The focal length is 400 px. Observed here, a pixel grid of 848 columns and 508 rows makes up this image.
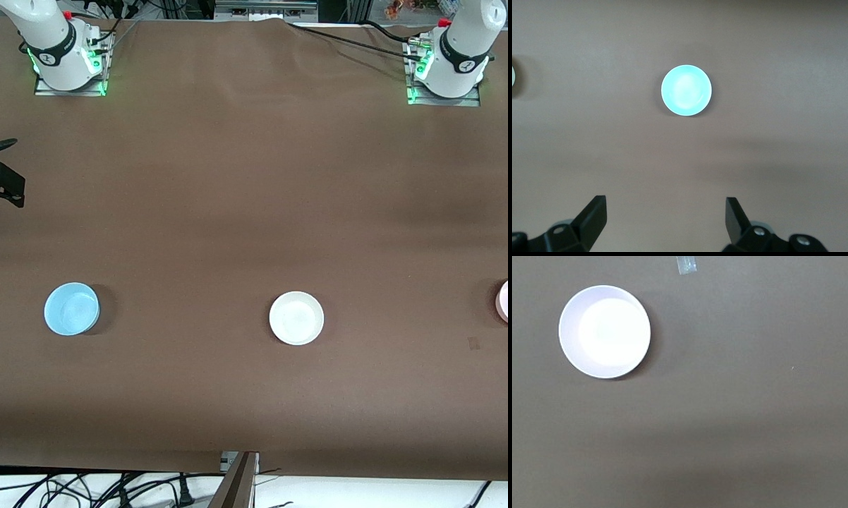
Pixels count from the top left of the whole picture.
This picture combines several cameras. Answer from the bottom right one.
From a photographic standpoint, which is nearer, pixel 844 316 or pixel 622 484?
pixel 844 316

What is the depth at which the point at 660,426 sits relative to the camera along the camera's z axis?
572 mm

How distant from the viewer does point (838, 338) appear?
20.92 inches

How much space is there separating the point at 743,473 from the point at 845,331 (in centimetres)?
24.2

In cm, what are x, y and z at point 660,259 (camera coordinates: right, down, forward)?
(-2.5, -16.4, 54.1)

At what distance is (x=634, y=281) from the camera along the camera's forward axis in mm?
548

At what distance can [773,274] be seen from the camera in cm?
52.8

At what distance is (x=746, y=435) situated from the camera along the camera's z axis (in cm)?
56.2

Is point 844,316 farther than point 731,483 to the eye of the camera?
No

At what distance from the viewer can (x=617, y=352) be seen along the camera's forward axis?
56.0 cm

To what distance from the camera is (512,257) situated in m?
0.56

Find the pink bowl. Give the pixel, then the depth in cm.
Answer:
[605, 332], 55.9 cm

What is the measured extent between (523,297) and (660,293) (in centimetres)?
19.0

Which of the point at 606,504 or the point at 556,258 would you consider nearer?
the point at 556,258

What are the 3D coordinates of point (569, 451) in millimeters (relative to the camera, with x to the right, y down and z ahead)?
(-158, 100, 590)

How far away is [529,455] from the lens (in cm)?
59.7

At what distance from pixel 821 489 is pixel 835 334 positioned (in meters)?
0.22

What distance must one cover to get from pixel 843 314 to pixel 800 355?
7.8 cm
